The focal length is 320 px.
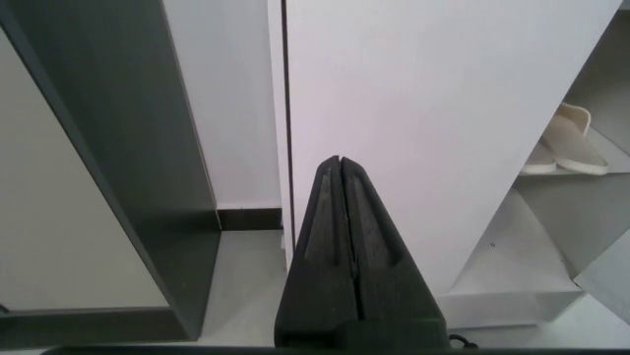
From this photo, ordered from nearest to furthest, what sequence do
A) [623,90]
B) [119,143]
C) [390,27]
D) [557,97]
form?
[390,27] → [557,97] → [119,143] → [623,90]

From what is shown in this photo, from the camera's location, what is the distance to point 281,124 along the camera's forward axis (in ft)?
1.038

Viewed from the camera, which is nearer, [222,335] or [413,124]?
[413,124]

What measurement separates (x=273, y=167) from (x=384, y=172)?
16.31 inches

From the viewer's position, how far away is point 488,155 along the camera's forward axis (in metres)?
0.361

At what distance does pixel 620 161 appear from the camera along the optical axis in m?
0.500

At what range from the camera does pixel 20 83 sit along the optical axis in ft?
0.901

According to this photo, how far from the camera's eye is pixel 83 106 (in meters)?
0.326

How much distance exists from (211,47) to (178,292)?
0.429 m

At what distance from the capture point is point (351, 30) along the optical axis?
262 mm

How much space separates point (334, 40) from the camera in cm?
26.6

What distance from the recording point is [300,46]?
26.8 centimetres

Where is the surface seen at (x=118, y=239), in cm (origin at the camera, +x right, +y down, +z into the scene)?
(-25.2, 7.3, 42.1)

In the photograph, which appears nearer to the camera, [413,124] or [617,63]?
[413,124]

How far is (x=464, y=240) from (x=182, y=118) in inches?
20.21

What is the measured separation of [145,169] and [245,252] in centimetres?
43.4

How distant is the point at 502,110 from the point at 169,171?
0.476 meters

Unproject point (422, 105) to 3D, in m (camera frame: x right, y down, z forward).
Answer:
(0.107, -0.075, 0.313)

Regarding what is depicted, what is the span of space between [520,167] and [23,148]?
532mm

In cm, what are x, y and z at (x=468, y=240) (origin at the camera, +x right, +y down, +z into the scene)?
(22.7, 8.3, 46.8)

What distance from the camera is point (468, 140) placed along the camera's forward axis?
345 millimetres

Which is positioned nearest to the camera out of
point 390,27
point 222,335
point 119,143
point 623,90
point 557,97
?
point 390,27
